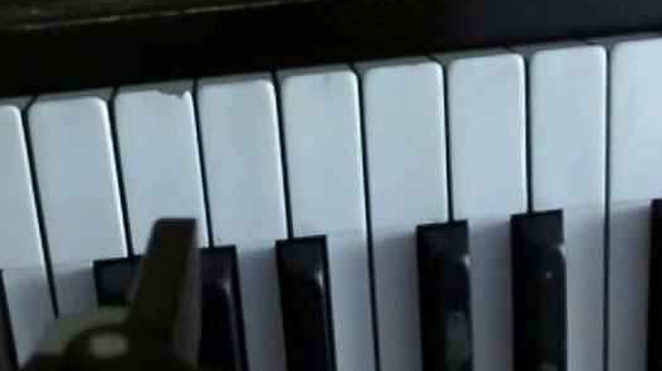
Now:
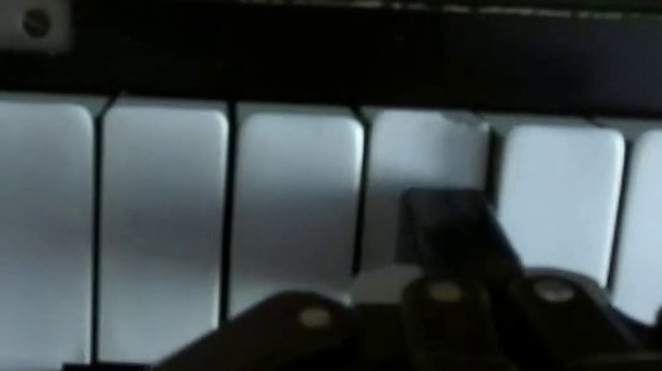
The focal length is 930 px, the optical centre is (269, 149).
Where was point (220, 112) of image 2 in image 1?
[16, 105]
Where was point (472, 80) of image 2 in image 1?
[188, 59]
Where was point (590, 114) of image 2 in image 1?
[270, 69]
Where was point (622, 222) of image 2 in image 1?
[284, 138]
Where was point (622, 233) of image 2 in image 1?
[286, 146]
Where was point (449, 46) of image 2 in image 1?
[169, 39]
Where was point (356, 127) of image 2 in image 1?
[101, 102]
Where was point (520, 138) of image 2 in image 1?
[206, 93]
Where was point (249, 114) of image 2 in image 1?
[33, 104]
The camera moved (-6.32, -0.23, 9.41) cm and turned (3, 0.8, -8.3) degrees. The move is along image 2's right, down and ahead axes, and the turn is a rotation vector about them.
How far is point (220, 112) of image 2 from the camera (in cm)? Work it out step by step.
Same point in image 1: (16, 105)
Lens distortion: small
With the camera's turn undone = (16, 105) rotated by (-3, -0.8, 8.3) degrees = (8, 116)
Shift in x = 8 - 220 = -212 px
Pixels from centre = 8 - 269 = -261 px
Depth = (focal length * move right - pixels from centre * move ahead) / shift = (930 * (-6.32) - (-261) * 9.41) / (-212) = (-5877.6 - (-2456.01)) / (-212) = -3421.59 / (-212) = 16.1 cm
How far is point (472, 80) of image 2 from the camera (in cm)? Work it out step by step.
Same point in image 1: (188, 59)
Lens distortion: small
With the camera's turn undone = (188, 59) rotated by (-3, -0.8, 8.3) degrees = (186, 96)
Shift in x = 186 - 472 = -286 px
Pixels from centre = 186 - 269 = -83 px
Depth = (focal length * move right - pixels from centre * move ahead) / shift = (930 * (-6.32) - (-83) * 9.41) / (-286) = (-5877.6 - (-781.03)) / (-286) = -5096.57 / (-286) = 17.8 cm
